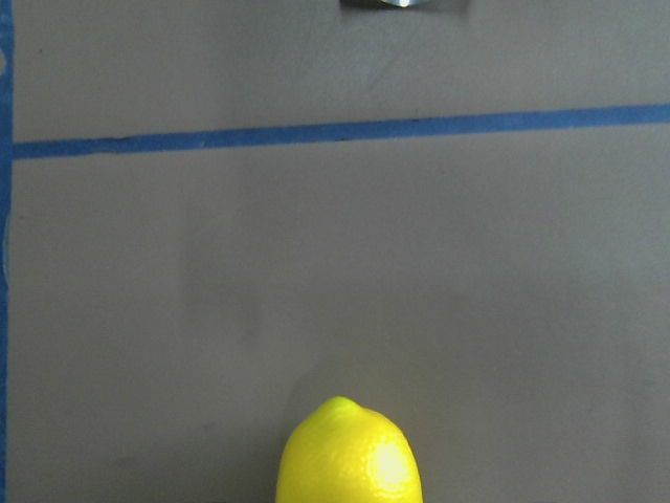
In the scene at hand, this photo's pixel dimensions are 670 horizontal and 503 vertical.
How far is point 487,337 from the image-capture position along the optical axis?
25.0 cm

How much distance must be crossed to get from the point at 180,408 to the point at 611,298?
0.23m

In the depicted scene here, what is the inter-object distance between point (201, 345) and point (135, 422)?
0.05 meters

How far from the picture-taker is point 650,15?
10.09 inches

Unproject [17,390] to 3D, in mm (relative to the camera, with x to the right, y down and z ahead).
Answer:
(-173, 76, 262)

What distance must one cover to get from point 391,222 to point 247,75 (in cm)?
11.3

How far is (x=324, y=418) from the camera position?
211mm

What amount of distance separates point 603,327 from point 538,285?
0.04m

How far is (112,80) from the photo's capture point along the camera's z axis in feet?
0.89

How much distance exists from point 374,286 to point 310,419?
0.248ft

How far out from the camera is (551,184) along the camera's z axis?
0.25 meters

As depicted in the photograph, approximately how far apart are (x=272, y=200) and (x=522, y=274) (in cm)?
13.7

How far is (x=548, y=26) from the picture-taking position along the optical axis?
0.26m

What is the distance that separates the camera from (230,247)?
0.26m

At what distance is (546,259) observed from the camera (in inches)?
9.89

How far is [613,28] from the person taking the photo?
257 millimetres

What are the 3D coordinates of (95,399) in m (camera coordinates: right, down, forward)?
(-0.129, 0.080, 0.259)

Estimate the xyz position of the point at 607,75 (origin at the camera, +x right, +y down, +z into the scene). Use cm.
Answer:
(14.3, -9.2, 25.5)
